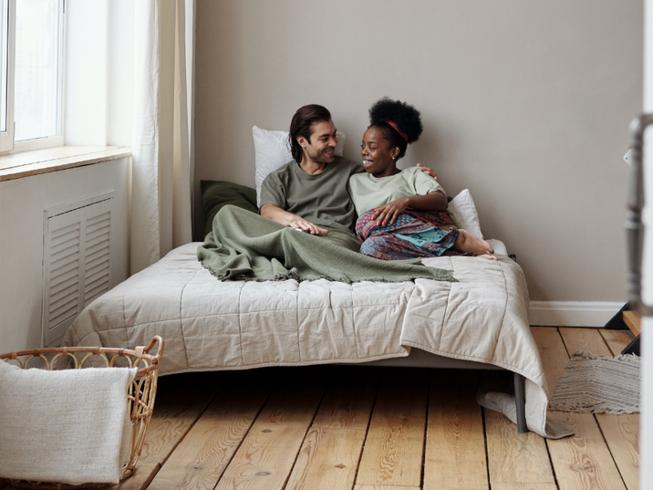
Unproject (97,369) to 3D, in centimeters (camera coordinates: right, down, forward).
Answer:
(-55, 30, 179)

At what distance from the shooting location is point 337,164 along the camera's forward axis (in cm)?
335

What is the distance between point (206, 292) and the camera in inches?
92.8

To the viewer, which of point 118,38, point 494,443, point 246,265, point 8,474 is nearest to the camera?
point 8,474

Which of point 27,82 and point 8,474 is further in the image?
point 27,82

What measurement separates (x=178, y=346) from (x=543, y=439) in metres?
1.14

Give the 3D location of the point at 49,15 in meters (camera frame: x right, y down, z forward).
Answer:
(-1.11, -0.92, 3.00)

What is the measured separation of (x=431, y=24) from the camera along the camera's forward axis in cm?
347

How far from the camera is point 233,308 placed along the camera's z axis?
232 centimetres

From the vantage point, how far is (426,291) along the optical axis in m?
2.31

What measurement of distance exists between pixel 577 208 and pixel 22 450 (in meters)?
2.67

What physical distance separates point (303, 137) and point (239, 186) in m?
0.46

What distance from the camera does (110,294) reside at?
238cm

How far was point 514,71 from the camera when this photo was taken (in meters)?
3.46

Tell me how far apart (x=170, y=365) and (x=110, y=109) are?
1.33 meters

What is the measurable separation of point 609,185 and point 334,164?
4.24 ft

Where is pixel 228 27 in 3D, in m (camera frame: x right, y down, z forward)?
(-0.47, -1.04, 3.57)

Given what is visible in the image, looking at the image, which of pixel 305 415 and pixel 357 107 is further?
pixel 357 107

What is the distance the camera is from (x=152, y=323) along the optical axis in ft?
7.58

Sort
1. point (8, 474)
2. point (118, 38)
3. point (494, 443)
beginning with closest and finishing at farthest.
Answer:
point (8, 474) → point (494, 443) → point (118, 38)

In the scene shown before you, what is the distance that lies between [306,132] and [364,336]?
4.12 ft

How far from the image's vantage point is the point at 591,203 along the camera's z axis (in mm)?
3503

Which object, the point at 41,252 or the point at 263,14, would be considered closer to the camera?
the point at 41,252
